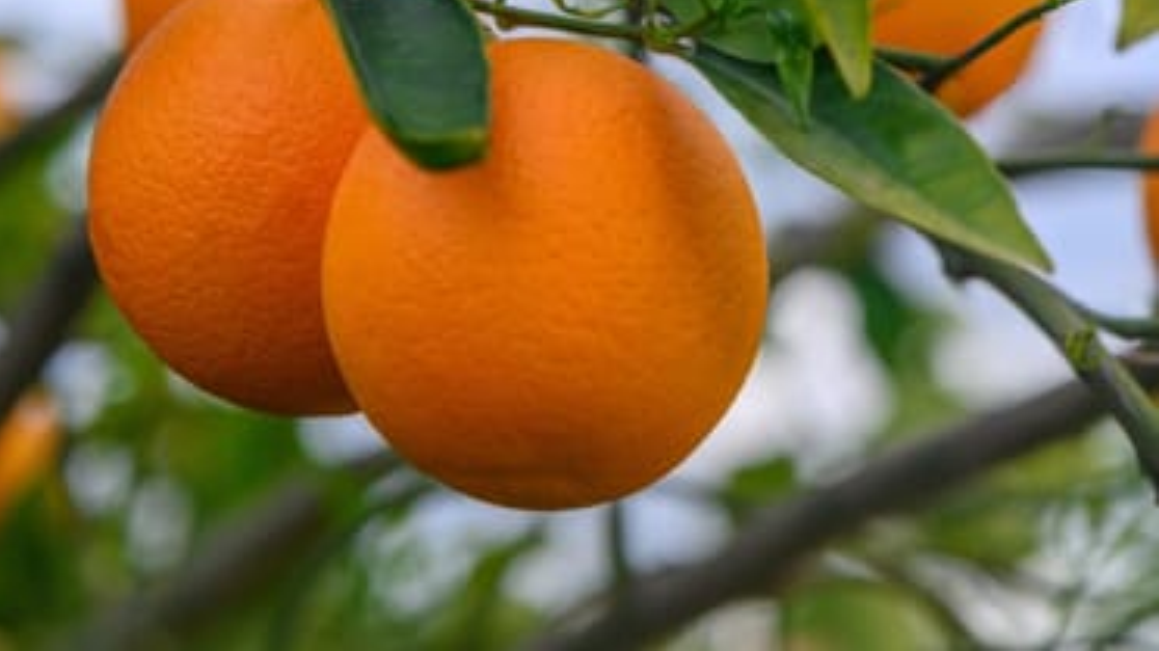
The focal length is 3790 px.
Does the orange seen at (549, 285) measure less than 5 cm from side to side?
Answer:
nope
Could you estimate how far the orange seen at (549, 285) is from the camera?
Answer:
59.8 cm
